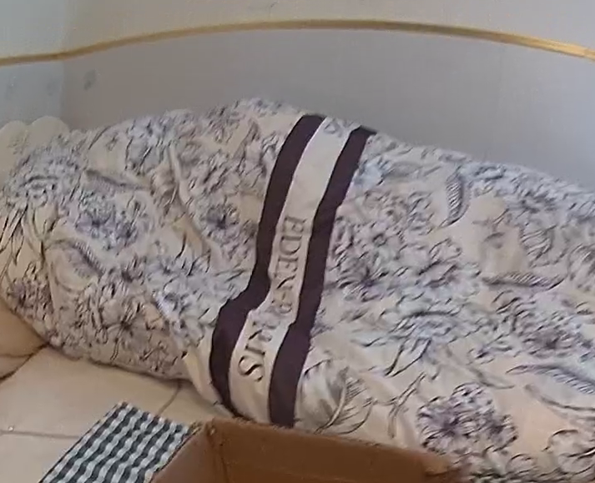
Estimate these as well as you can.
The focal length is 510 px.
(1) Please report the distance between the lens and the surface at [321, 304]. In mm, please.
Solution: 770
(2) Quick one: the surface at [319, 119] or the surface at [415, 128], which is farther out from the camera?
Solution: surface at [415, 128]
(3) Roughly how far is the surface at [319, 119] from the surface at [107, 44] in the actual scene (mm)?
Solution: 941
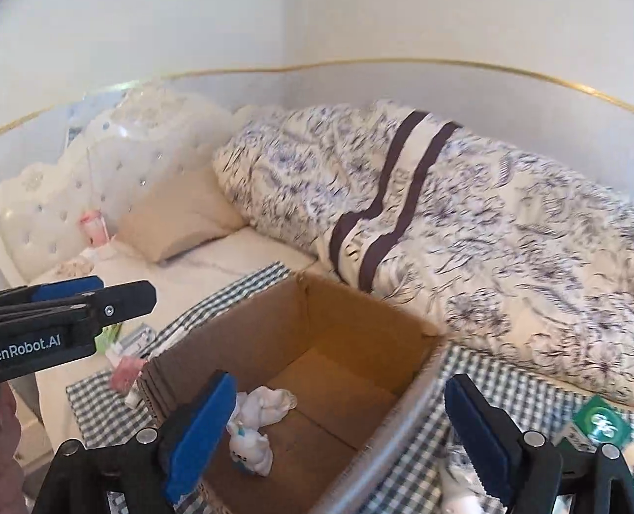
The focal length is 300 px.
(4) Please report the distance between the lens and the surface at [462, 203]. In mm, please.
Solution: 664
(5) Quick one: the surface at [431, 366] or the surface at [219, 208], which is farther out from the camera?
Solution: surface at [219, 208]
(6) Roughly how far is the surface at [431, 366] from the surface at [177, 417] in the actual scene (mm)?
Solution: 242
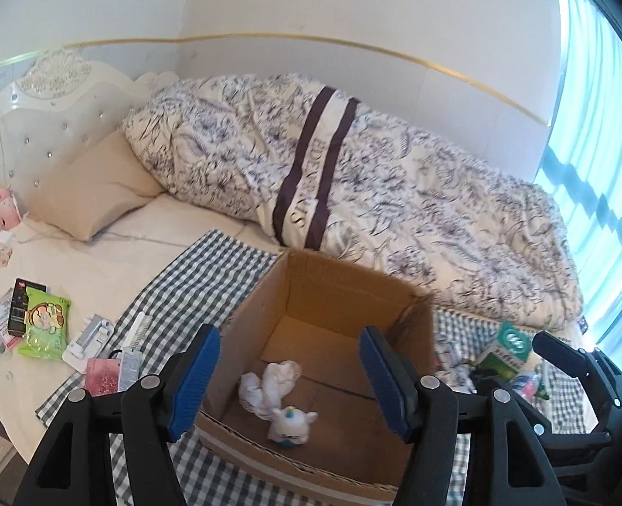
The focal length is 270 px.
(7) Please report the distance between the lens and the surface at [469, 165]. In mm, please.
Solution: 722
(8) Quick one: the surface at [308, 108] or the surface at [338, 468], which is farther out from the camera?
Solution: surface at [308, 108]
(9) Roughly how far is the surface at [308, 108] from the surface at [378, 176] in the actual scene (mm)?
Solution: 288
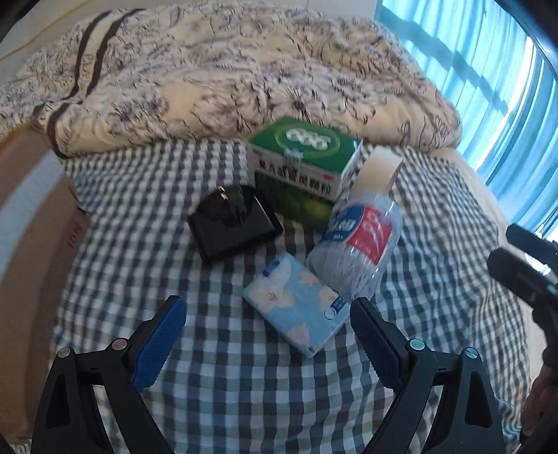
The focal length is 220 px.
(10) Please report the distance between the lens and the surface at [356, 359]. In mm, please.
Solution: 140
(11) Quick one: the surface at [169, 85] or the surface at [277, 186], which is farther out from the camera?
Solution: surface at [169, 85]
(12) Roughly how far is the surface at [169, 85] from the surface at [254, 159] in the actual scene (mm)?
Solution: 251
